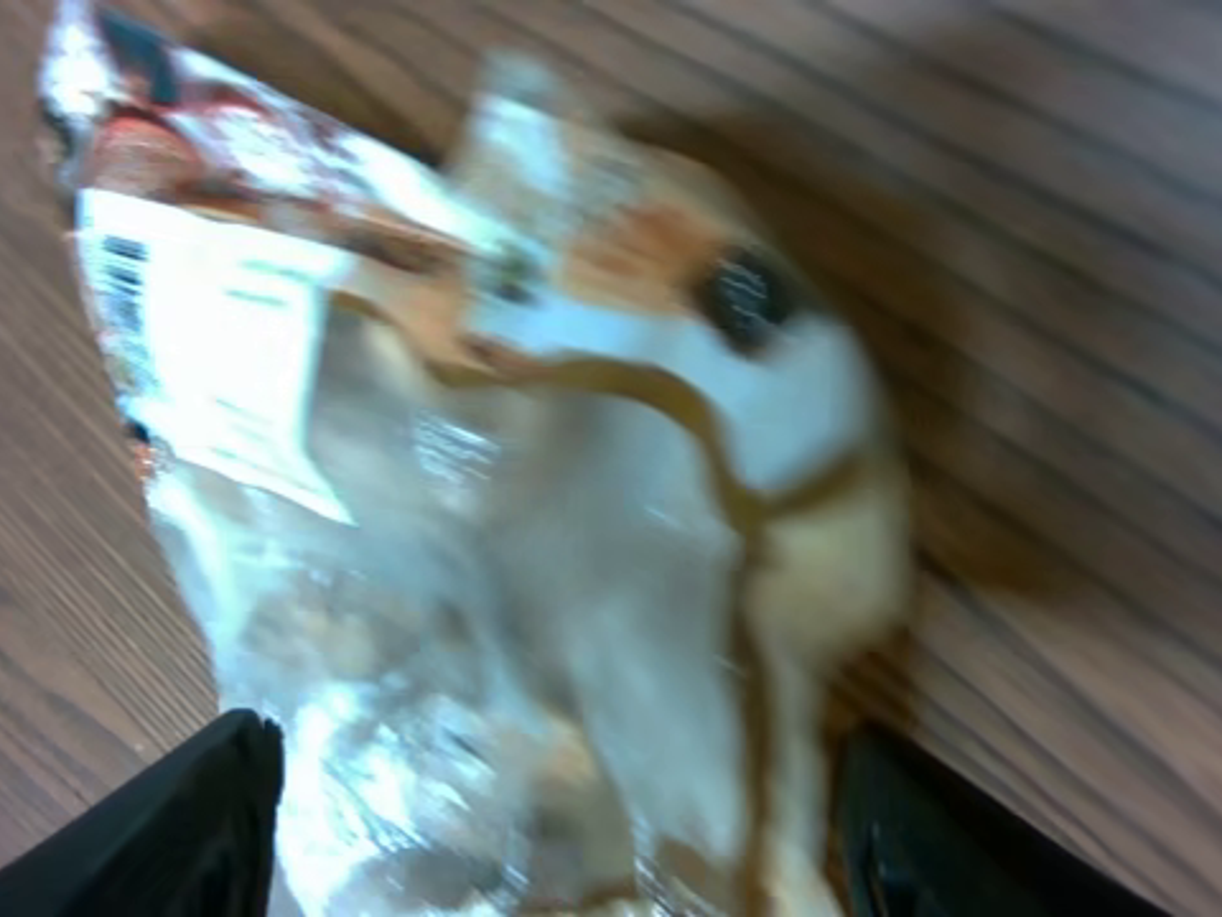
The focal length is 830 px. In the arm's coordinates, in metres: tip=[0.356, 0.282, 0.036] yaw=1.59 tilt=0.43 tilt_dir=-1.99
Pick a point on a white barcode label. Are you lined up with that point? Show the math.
White barcode label: at (207, 289)
Spot straight below the gripper: (676, 611)
Offset right in the image ≈ -0.061 m
Offset up in the image ≈ 0.051 m
Image right, in the arm's axes = (cos(yaw), sin(yaw)) = (cos(1.59), sin(1.59)) = (-0.019, 1.000)
Image up, in the arm's axes = (-sin(yaw), cos(yaw)) = (-1.000, -0.019)
Move = offset right · image right + offset up · image up = -0.061 · (-0.019, 1.000) + 0.051 · (-1.000, -0.019) = (-0.050, -0.062) m
Goal = tip + move = (0.356, 0.282) + (-0.050, -0.062) = (0.306, 0.220) m
Distance to move = √((-0.050)² + (-0.062)²) = 0.080 m
Lined up (within 0.02 m)? 0.080 ≥ 0.02, so no
